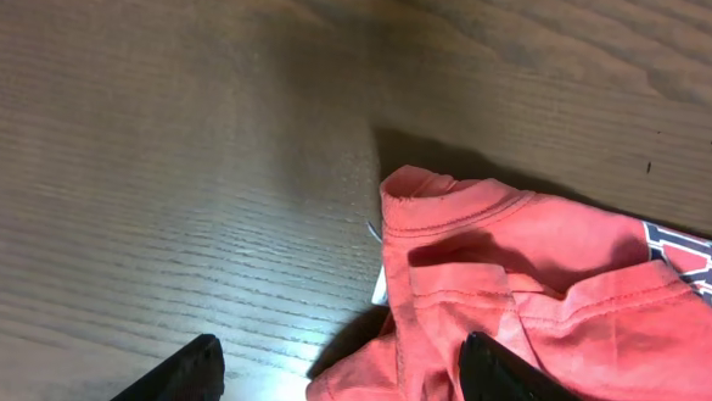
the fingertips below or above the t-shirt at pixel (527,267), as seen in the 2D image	Below.
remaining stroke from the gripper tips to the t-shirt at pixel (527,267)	9.5 centimetres.
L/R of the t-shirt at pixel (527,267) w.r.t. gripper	Right.
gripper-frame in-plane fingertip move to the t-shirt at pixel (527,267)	9.3 centimetres right, 3.9 centimetres down.
